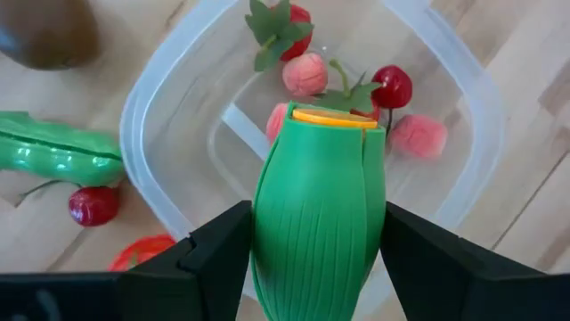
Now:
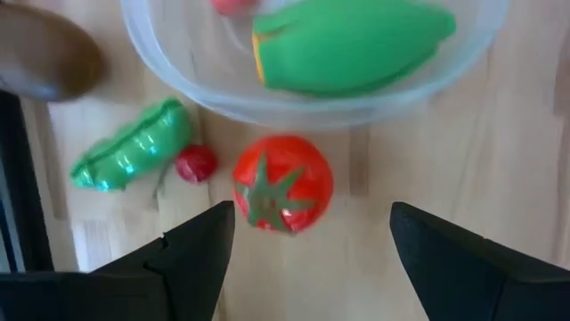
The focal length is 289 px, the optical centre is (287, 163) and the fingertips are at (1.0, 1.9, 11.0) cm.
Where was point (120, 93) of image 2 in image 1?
[86, 89]
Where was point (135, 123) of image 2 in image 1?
[70, 141]
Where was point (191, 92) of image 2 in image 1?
[140, 172]
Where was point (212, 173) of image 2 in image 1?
[102, 223]
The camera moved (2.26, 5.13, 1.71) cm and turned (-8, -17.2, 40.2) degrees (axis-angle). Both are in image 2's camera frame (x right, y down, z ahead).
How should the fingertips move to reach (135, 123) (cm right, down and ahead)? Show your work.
In image 1: (70, 141)
Lens distortion: small
Without the rotation = (70, 141) rotated by (8, 17.2, -40.2) degrees = (197, 206)
Disparity in y = 206 − 123 = 83 px
Pixels from centre = 206 − 163 = 43 px
Depth = (focal length × move down − pixels from centre × move ahead) / disparity = (289 × 5.13 − 43 × 1.71) / 83 = (1482.57 − 73.53) / 83 = 1409.04 / 83 = 17.0 cm
Right of the camera = (x − centre x) × depth / focal length = (135 − 287) × 17.0 / 289 = -8.9 cm
Down from the camera = (y − centre y) × depth / focal length = (123 − 163) × 17.0 / 289 = -2.4 cm
Offset = (right, down, depth) − fingertips = (-8.9, -2.4, 17.0) − (1.0, 1.9, 11.0) = (-9.9, -4.3, 6.0) cm
Between the fingers? no
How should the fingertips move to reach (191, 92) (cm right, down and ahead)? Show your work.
In image 1: (140, 172)
Lens distortion: small
Without the rotation = (140, 172) rotated by (8, 17.2, -40.2) degrees = (255, 191)
Disparity in y = 191 − 92 = 99 px
Pixels from centre = 191 − 163 = 28 px
Depth = (focal length × move down − pixels from centre × move ahead) / disparity = (289 × 5.13 − 28 × 1.71) / 99 = (1482.57 − 47.88) / 99 = 1434.69 / 99 = 14.5 cm
Right of the camera = (x − centre x) × depth / focal length = (191 − 287) × 14.5 / 289 = -4.8 cm
Down from the camera = (y − centre y) × depth / focal length = (92 − 163) × 14.5 / 289 = -3.6 cm
Offset = (right, down, depth) − fingertips = (-4.8, -3.6, 14.5) − (1.0, 1.9, 11.0) = (-5.8, -5.5, 3.5) cm
Between the fingers? no
